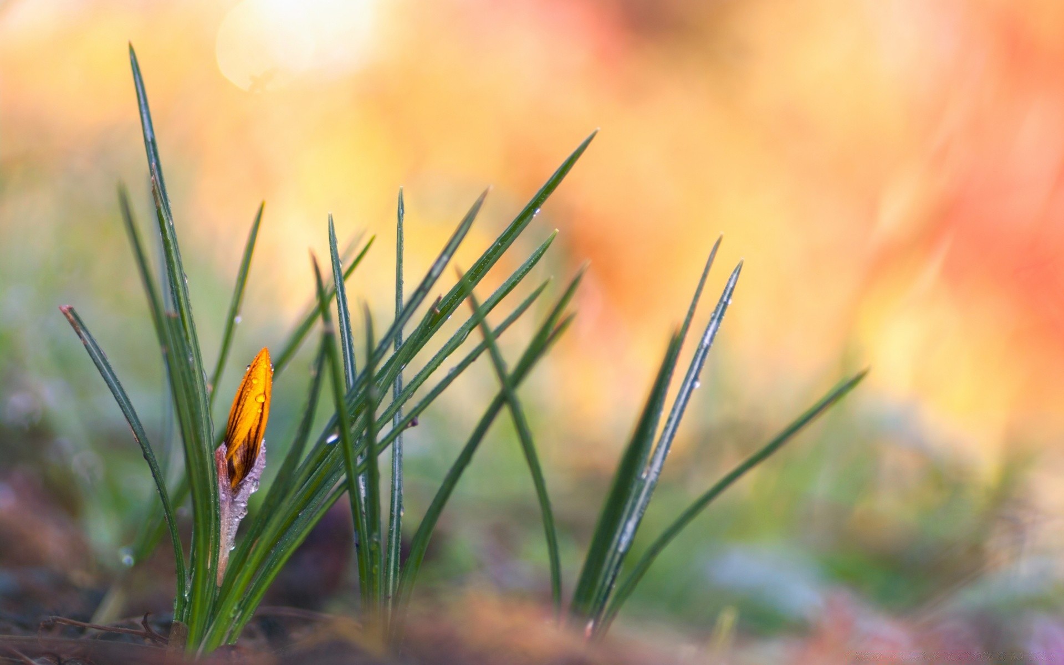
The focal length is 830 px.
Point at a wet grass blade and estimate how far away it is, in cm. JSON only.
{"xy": [185, 389], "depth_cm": 12.6}
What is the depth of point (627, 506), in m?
0.146
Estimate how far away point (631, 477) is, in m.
0.145
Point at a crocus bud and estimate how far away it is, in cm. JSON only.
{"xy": [241, 451], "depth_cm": 14.0}
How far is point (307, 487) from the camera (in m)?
0.138
